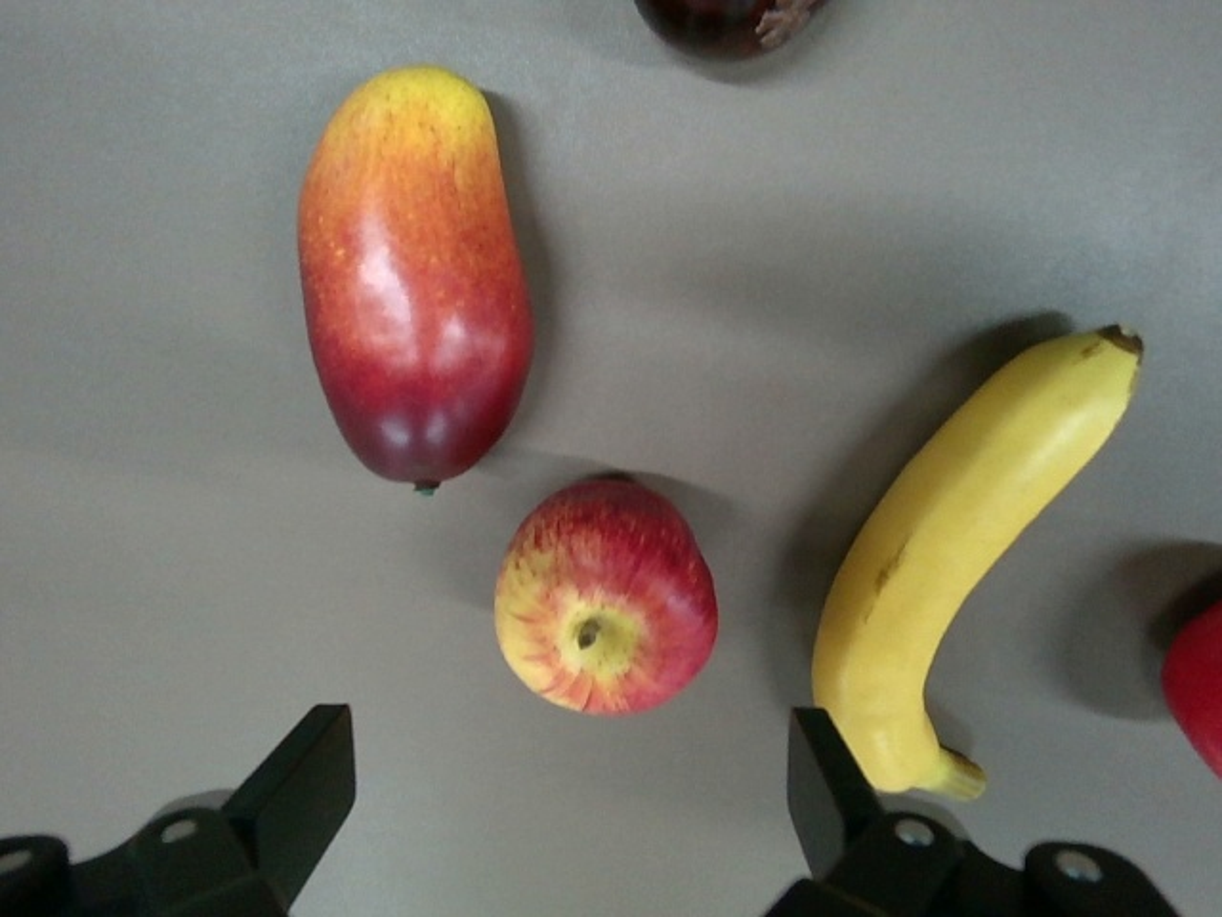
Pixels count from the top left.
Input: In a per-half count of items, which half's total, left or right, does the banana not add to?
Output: left
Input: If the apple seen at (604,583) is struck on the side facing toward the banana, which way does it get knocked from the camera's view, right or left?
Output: left
